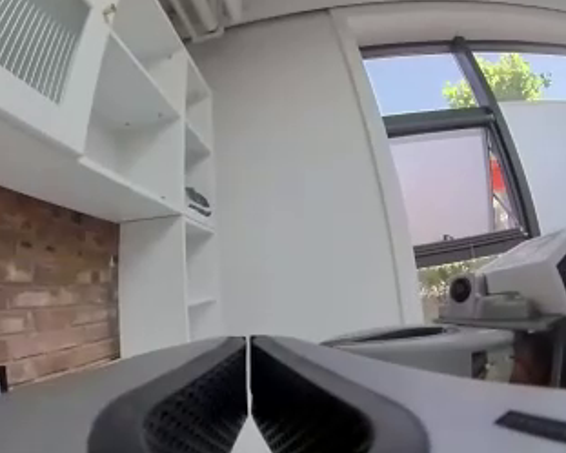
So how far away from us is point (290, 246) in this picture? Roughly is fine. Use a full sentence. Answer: In this image, the depth of point (290, 246) is roughly 1.3 meters.
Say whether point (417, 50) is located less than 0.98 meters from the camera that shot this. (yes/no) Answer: No
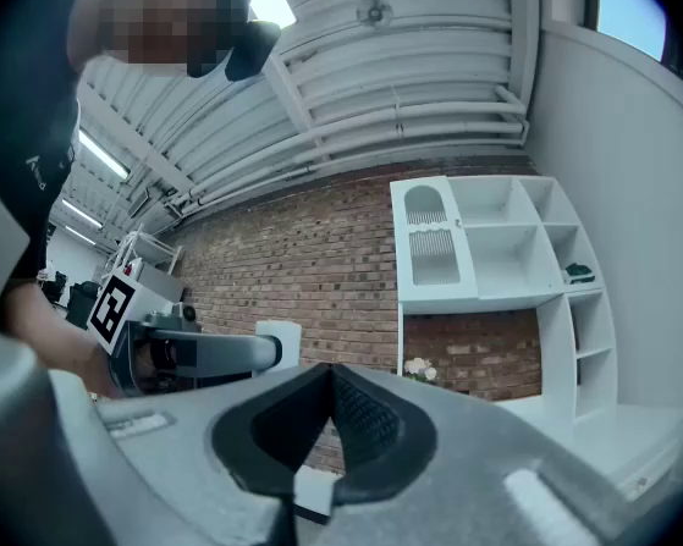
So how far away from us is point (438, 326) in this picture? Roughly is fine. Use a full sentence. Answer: In this image, the depth of point (438, 326) is roughly 0.9 meters.
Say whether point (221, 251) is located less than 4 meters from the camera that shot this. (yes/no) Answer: Yes
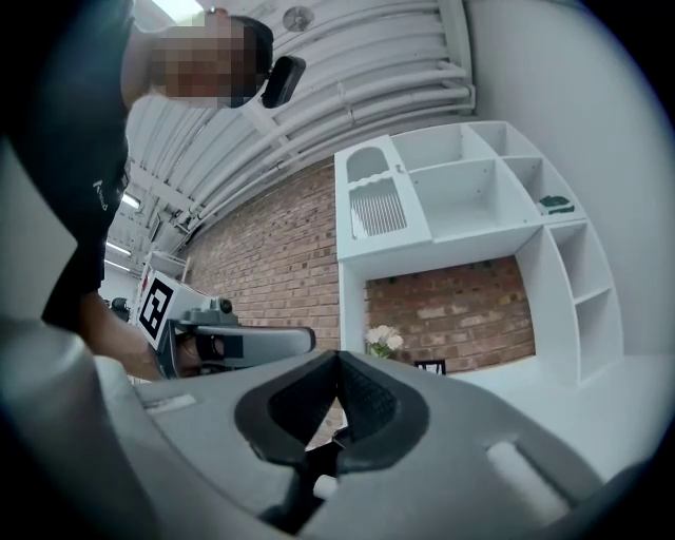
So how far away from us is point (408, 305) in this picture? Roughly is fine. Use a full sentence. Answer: In this image, the depth of point (408, 305) is roughly 0.7 meters.
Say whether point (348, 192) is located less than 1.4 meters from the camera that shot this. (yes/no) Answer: Yes
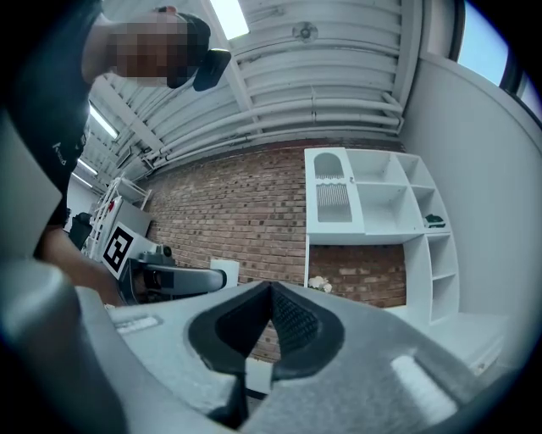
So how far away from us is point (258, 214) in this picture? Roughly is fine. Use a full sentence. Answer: In this image, the depth of point (258, 214) is roughly 1.2 meters.
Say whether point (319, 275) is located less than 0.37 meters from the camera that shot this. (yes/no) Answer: No
